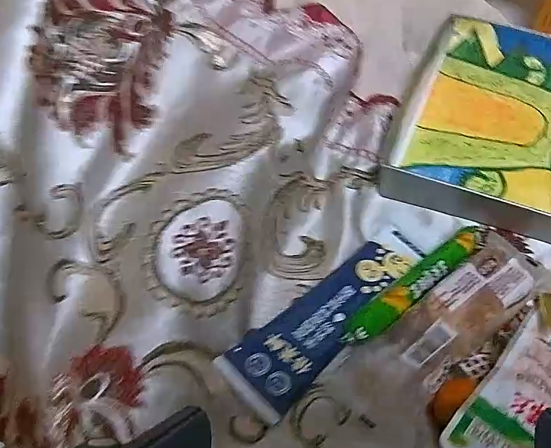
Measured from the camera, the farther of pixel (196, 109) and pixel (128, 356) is pixel (196, 109).
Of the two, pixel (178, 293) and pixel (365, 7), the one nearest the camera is pixel (178, 293).
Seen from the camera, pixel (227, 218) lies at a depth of 29.2 cm.
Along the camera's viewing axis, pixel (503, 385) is 23.8 cm out.
